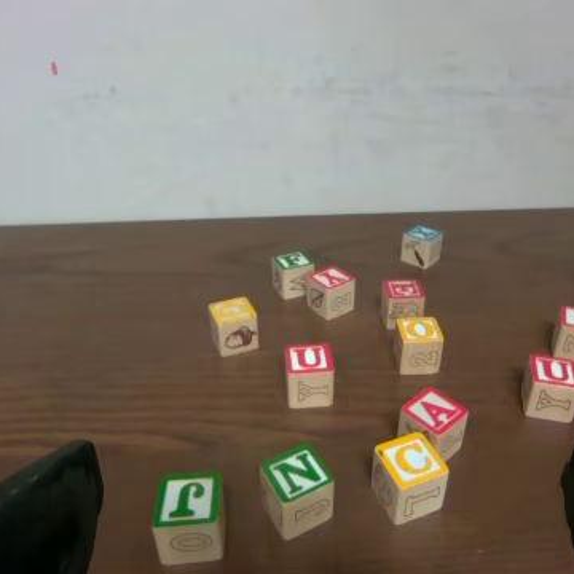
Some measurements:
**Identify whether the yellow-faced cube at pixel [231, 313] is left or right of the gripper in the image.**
Left

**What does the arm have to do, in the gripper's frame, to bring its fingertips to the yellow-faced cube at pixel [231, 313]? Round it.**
Left: 3in, down: 5in and forward: 11in

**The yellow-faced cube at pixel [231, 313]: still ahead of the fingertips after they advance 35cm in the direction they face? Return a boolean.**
False

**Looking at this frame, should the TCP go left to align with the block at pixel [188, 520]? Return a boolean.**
True

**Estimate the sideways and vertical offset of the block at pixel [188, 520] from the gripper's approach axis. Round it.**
Left: 3in and down: 5in

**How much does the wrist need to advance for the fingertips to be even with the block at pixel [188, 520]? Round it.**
4in

